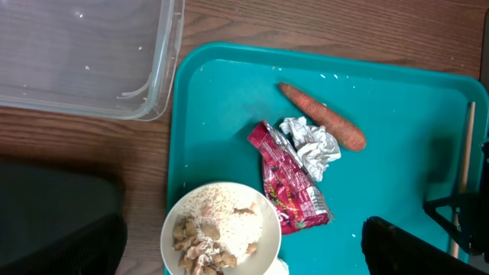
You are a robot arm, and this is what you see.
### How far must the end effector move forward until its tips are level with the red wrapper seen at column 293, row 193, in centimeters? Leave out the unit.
14.5

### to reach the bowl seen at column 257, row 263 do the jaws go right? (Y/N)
Y

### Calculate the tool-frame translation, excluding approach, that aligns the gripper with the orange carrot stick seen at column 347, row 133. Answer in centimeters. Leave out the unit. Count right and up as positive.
(11.5, -4.5)

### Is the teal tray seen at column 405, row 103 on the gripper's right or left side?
right

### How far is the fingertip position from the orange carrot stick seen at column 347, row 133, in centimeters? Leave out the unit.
22.1

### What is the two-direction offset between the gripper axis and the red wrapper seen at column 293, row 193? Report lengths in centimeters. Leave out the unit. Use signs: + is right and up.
(5.2, -10.0)

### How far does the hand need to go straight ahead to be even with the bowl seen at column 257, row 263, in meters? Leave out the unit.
0.108

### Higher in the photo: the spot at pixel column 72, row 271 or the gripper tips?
the gripper tips

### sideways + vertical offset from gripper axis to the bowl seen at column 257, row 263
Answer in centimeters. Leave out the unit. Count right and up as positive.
(1.3, -16.5)

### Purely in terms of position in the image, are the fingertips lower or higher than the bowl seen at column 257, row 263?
higher

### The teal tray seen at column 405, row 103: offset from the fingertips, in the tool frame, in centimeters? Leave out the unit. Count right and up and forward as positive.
(20.9, -2.8, 24.0)

